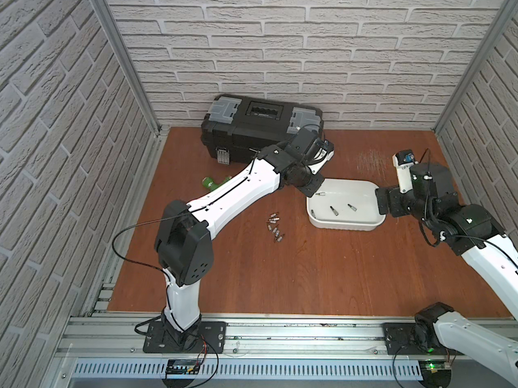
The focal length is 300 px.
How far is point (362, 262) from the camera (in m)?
0.885
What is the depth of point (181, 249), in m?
0.476
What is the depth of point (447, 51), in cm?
99.8
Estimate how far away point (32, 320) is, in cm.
65.5
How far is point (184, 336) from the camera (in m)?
0.646
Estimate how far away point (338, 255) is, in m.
0.900
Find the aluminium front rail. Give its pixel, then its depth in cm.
(273, 349), 74.1 cm
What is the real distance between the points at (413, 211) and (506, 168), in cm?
50.0
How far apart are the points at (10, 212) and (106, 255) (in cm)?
39.4
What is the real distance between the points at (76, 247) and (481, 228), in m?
0.939
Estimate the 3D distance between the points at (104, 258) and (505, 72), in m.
1.362
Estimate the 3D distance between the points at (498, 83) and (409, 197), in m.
0.589
